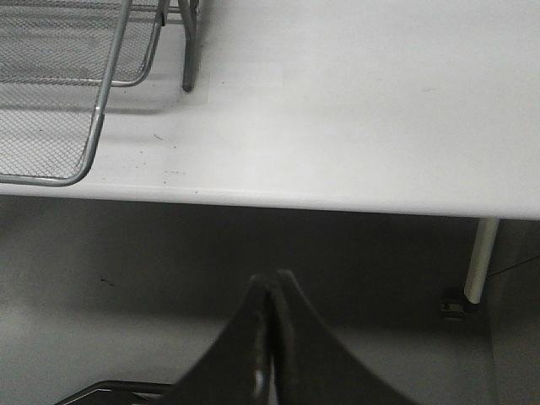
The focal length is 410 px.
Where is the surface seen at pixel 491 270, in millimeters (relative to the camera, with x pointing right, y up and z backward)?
(491, -170, -919)

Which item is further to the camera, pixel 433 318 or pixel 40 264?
pixel 40 264

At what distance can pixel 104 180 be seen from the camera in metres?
0.392

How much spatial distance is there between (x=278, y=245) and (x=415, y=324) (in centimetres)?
38.1

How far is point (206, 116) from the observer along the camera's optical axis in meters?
0.412

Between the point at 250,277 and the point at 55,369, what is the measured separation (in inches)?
20.42

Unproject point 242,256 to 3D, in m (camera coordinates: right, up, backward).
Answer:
(-0.065, -0.168, -1.085)

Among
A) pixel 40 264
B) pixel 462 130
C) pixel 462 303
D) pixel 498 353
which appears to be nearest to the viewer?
pixel 462 130

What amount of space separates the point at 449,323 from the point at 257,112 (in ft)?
2.740

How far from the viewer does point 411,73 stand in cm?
41.8

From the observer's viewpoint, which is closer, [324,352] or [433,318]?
[324,352]

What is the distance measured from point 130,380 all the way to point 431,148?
0.916 meters

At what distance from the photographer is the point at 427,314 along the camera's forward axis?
1011mm

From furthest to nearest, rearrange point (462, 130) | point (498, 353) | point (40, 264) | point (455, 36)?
point (40, 264) > point (498, 353) > point (455, 36) > point (462, 130)

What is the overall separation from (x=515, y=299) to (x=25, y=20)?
2.991 ft

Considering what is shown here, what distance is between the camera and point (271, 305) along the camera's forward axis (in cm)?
9.2

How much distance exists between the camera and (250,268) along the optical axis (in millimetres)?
1075

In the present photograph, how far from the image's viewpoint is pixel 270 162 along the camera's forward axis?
391mm

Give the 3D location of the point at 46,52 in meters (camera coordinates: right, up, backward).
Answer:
(-0.230, 0.146, -0.437)

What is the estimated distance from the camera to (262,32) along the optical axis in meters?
0.446

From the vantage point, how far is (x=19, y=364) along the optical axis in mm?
1026

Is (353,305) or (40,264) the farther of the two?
(40,264)

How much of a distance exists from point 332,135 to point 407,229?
0.767m
